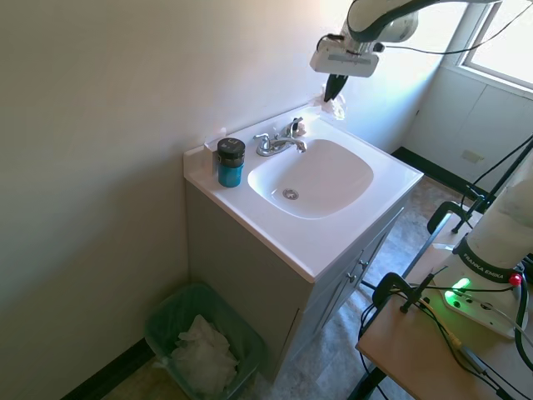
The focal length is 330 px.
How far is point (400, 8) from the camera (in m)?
0.643
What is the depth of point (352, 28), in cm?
72.1
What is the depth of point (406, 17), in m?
0.728
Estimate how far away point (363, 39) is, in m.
0.724
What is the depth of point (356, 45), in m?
0.843
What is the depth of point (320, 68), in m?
0.884
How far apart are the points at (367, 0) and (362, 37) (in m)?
0.071
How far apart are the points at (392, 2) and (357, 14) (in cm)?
7.5
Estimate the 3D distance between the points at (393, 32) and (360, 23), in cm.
9.0
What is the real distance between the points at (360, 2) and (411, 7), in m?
0.115
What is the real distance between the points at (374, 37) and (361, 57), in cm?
18.8
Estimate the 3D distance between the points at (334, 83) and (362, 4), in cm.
26.6
